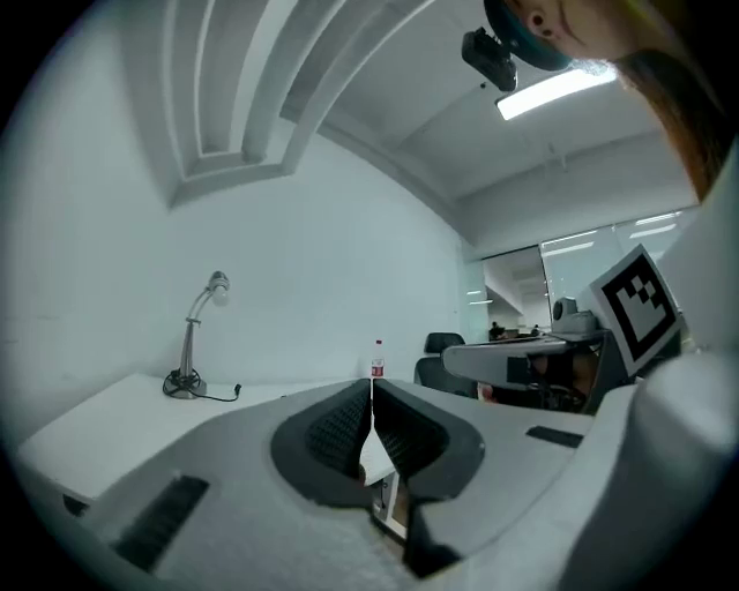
Of the red-labelled bottle at x=378, y=360 and the spot at pixel x=469, y=283, nearest the camera position is the red-labelled bottle at x=378, y=360.
Checking the spot at pixel x=419, y=354 against the spot at pixel x=505, y=154, the one with less depth is the spot at pixel x=419, y=354.
From the viewpoint of this photo, the spot at pixel x=268, y=348 is 68.7cm away.
